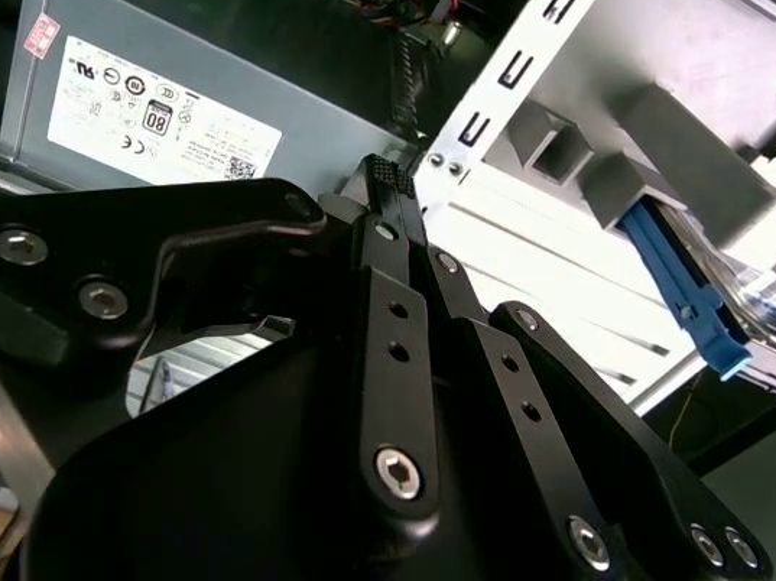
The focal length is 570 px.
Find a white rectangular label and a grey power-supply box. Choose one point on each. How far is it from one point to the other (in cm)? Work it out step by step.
White rectangular label: pixel (120, 114), depth ≈ 20.2 cm
Grey power-supply box: pixel (175, 61), depth ≈ 19.1 cm
Difference in the image plane ≈ 2.8 cm
Depth difference = 20.2 − 19.1 = 1.1 cm
Distance = √(difference in the image plane² + depth difference²) = √(2.8² + 1.1²) = 3.0 cm
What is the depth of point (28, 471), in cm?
6.5
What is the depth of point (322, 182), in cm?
21.3
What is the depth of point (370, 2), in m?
0.305
